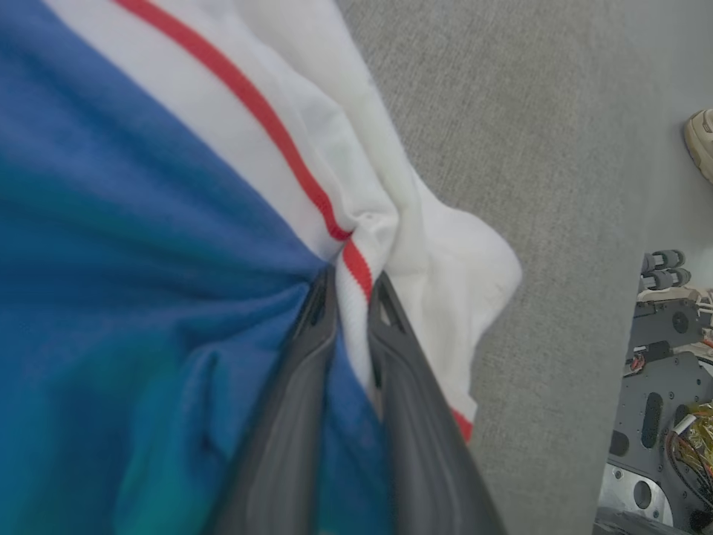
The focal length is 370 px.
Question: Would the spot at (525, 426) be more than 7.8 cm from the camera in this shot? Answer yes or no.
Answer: Yes

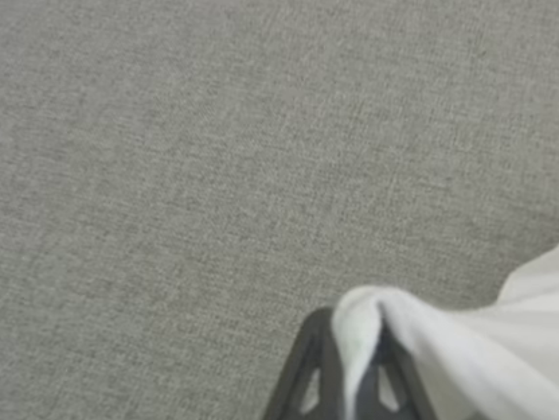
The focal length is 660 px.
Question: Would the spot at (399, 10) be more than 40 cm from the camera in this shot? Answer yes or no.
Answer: No

